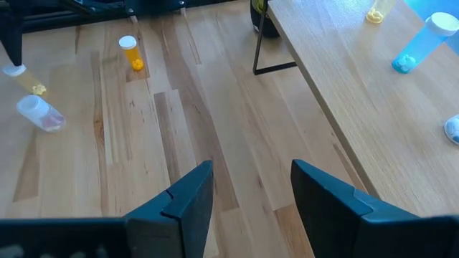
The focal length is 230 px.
* **finger alignment to the blue bottle near (440, 28):** right by 182 millimetres; up by 69 millimetres
* **the orange-filled bottle near (128, 42) side relative to gripper (left/right):** left
* **wrist image vertical delta from the tool axis to the orange-filled bottle near (128, 42):** up by 56 millimetres
* **the small white-capped bottle near (36, 110) left/right from fingers:** left by 289 millimetres
* **remaining stroke from the fingertips to the orange-filled bottle near (128, 42):** 317 millimetres
* **the small white-capped bottle near (36, 110) offset from fingertips along pointing direction:** 215 millimetres
* **the blue bottle near (440, 28) forward distance from tips along the gripper's pointing direction:** 140 millimetres
